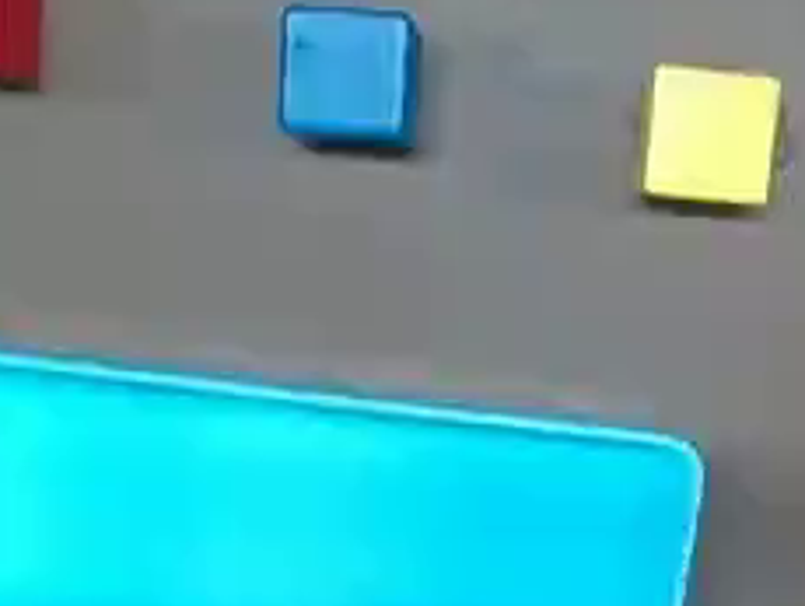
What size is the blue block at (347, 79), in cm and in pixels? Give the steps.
Physical span ~ 5.0 cm
Edges: (344, 142), (352, 9)
Span in pixels = sqrt((352 - 344)**2 + (142 - 9)**2) = 133 px
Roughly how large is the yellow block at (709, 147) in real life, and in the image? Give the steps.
Physical span ~ 5.0 cm
Edges: (704, 199), (718, 70)
Span in pixels = sqrt((718 - 704)**2 + (199 - 70)**2) = 130 px
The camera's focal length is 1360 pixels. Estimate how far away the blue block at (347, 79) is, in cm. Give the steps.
Depth = focal length * physical span / span in pixels = 1360 * 5.0 / 133 = 51.1 cm
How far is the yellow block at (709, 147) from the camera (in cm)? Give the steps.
Depth = focal length * physical span / span in pixels = 1360 * 5.0 / 130 = 52.3 cm
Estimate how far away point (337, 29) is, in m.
0.52
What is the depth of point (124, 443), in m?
0.59
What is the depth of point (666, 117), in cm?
52.7
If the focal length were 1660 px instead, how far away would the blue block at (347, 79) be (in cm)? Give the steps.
Depth = focal length * physical span / span in pixels = 1660 * 5.0 / 133 = 62.4 cm
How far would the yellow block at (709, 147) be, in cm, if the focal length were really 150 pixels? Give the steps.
Depth = focal length * physical span / span in pixels = 150 * 5.0 / 130 = 5.8 cm
